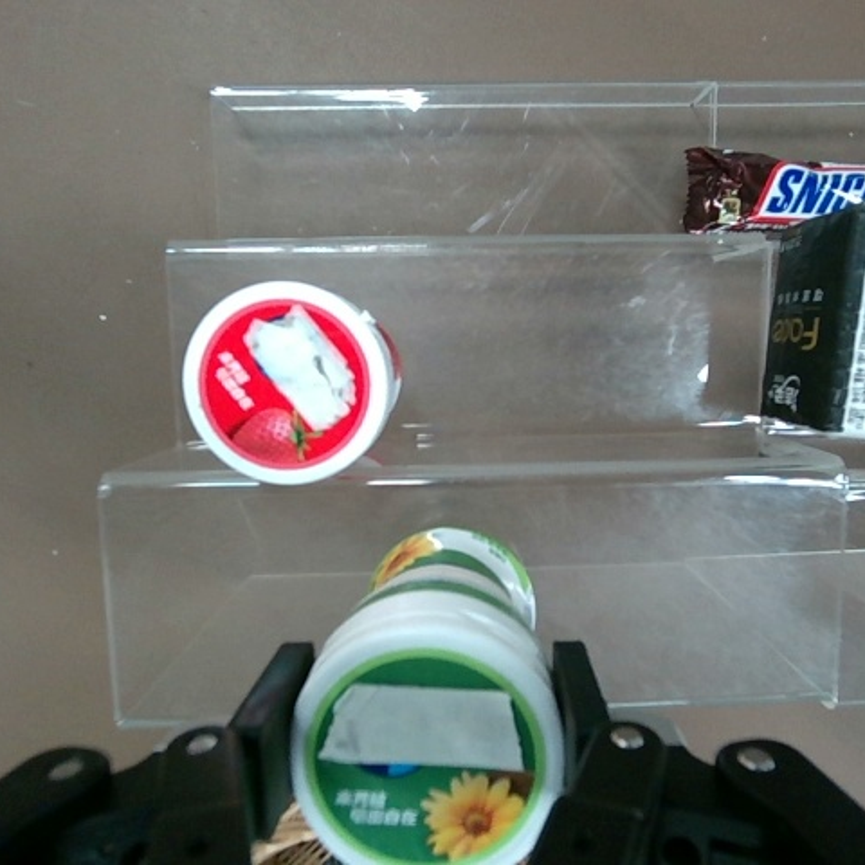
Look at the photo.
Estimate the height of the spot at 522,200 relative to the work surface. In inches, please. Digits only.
0.0
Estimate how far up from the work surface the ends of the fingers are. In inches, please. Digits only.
8.3
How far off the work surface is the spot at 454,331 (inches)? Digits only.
3.5
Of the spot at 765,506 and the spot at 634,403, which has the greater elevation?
spot at 765,506
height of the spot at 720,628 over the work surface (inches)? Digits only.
5.8
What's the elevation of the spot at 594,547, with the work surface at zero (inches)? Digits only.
5.8
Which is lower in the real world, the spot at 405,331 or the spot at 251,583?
spot at 405,331
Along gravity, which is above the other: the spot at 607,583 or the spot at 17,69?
spot at 607,583
